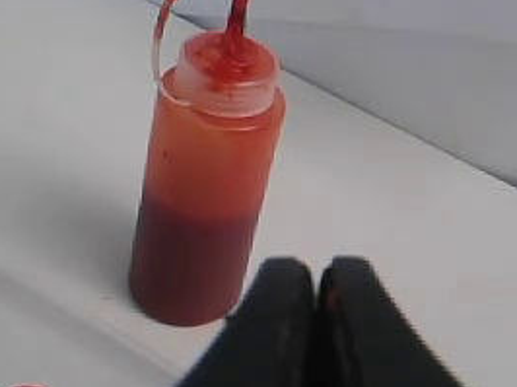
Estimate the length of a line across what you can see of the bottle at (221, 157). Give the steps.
Real size ≈ 6.5 cm
Edge pixels: (148, 150), (270, 162)
Size in the image = sqrt((270 - 148)^2 + (162 - 150)^2) = 123 px
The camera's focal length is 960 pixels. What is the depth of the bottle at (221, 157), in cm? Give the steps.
Depth = focal length * real size / size in the image = 960 * 6.5 / 123 = 50.7 cm
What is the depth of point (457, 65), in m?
0.741
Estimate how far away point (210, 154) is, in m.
0.493
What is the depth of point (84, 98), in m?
0.734
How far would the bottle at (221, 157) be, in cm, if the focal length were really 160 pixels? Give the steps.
Depth = focal length * real size / size in the image = 160 * 6.5 / 123 = 8.5 cm
